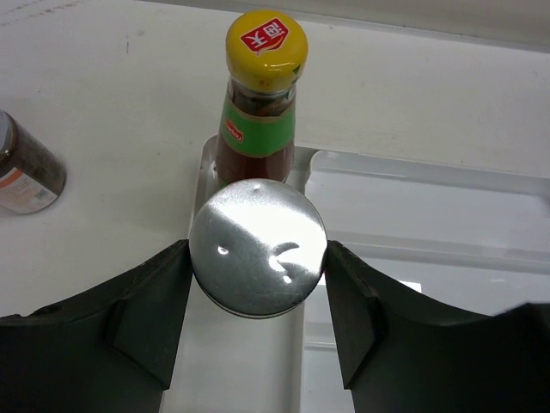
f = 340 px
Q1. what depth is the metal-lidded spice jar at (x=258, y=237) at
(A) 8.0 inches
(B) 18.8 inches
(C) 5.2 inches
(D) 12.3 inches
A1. C

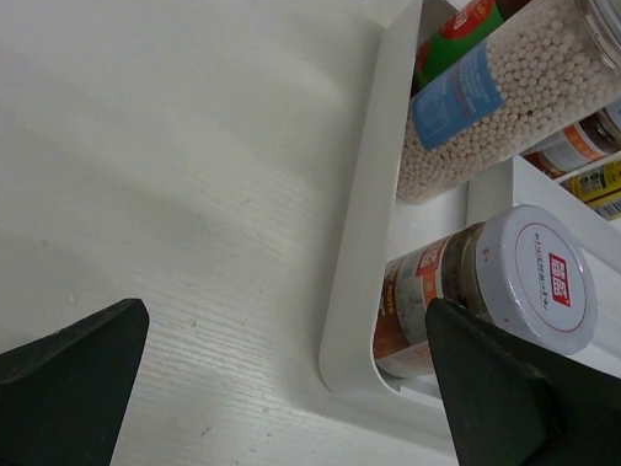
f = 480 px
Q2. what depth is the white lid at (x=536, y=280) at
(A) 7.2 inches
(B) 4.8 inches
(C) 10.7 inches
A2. A

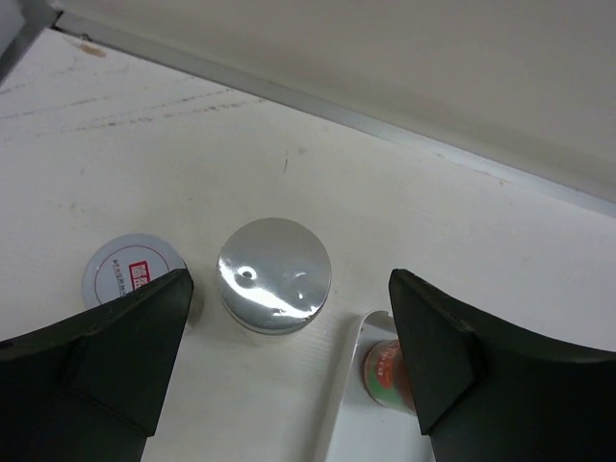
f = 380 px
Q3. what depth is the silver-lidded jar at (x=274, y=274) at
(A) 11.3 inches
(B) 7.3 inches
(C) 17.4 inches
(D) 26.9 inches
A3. B

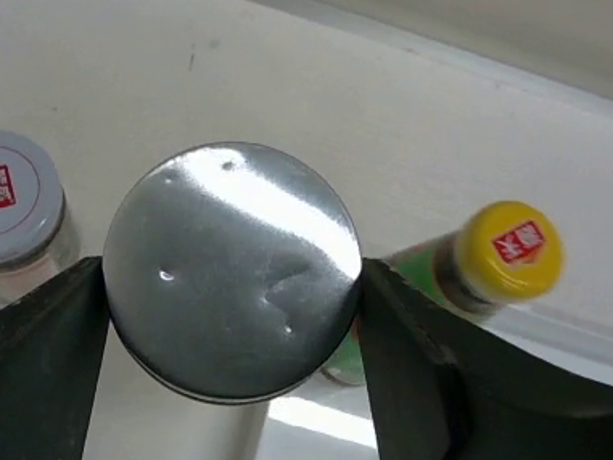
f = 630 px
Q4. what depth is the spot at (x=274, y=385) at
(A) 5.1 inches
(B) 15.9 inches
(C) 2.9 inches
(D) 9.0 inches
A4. A

